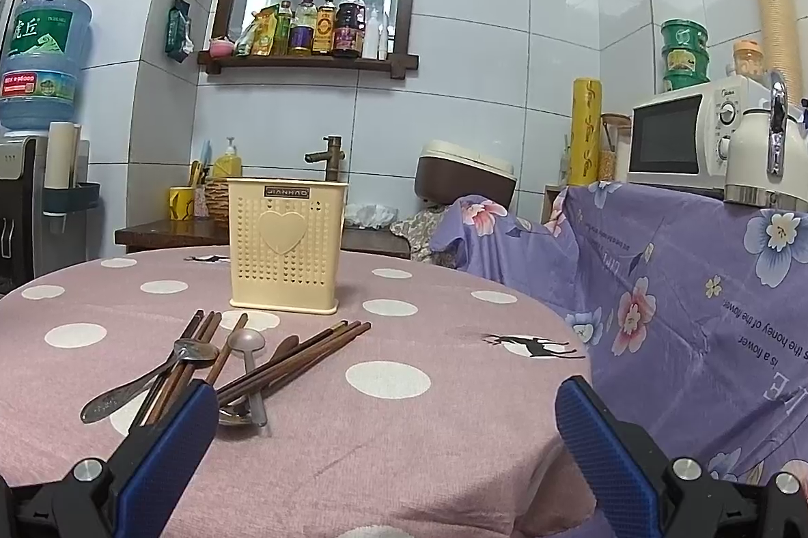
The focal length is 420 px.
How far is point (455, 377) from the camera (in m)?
0.355
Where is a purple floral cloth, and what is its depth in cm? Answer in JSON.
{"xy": [637, 268], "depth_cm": 76.2}
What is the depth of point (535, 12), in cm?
128.2
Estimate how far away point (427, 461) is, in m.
0.235
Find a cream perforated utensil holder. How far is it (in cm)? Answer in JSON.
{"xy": [284, 225], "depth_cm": 47.1}
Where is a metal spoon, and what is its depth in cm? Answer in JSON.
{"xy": [186, 351], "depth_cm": 32.3}
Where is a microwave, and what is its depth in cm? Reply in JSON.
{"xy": [679, 130], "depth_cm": 77.1}
